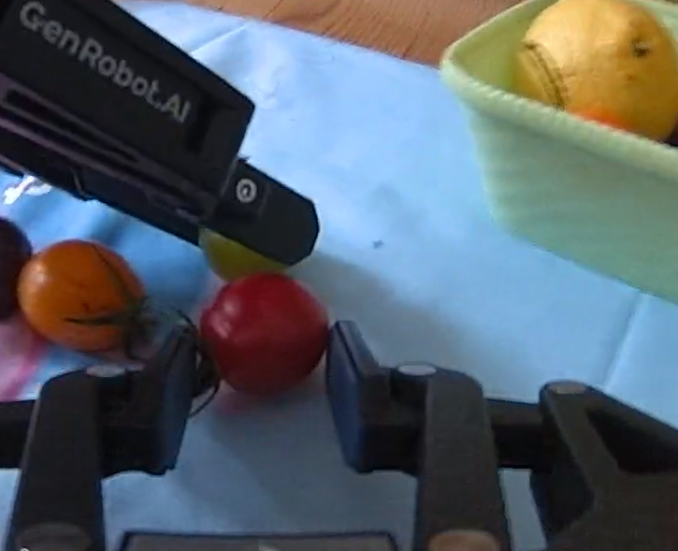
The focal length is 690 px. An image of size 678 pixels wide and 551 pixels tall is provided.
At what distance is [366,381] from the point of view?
0.107 m

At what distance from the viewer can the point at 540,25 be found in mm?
235

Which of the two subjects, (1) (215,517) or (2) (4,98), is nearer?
(2) (4,98)

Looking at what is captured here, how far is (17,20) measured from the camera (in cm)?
8.2

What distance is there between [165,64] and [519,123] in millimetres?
114

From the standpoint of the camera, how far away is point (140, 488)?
14.9 cm

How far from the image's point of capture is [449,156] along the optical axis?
10.27 inches

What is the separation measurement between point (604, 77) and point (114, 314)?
0.169m

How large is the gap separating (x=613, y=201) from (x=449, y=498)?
140 mm

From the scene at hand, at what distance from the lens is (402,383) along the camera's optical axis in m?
0.104

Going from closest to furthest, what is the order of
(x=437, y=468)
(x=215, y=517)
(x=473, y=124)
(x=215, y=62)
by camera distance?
1. (x=437, y=468)
2. (x=215, y=517)
3. (x=473, y=124)
4. (x=215, y=62)

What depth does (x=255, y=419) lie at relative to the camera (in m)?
0.165

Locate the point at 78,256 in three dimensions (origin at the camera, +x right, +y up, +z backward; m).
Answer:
(-0.067, 0.004, -0.172)

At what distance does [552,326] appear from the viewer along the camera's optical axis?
19.1 cm

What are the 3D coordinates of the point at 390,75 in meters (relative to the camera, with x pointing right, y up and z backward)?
(0.025, 0.093, -0.317)

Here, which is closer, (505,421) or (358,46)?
(505,421)

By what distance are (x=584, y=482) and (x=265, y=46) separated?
30.9cm

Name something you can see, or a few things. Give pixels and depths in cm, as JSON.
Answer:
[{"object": "red tomato", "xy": [263, 332], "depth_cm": 13.9}]
